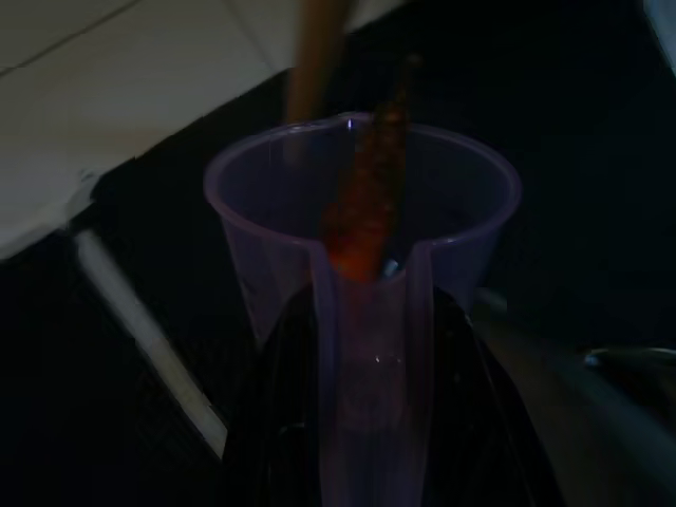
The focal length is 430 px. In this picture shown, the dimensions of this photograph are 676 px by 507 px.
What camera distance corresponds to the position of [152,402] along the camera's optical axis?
1.382 feet

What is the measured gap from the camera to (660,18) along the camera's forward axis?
1.947 feet

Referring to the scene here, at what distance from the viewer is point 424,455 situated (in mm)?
82

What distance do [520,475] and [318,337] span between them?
0.130 ft

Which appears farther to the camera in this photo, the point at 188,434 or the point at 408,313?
the point at 188,434

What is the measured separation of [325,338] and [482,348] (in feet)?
0.095

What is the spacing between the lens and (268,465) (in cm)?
6.3

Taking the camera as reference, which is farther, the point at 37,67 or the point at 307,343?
the point at 37,67

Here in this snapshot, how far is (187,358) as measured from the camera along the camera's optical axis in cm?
42.8

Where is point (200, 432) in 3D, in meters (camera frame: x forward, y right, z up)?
(0.426, -0.141, -0.179)

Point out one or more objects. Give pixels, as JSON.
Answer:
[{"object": "orange carrot", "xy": [363, 206]}, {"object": "clear purple cup", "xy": [264, 212]}]

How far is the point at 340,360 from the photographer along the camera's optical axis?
0.092 m

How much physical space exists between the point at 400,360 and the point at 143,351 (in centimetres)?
40.1

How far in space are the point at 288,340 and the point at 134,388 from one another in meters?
0.407

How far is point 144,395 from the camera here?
1.376ft

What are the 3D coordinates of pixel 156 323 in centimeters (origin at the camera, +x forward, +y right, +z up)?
(42.6, -18.3, -7.1)

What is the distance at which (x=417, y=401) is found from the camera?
0.273 feet
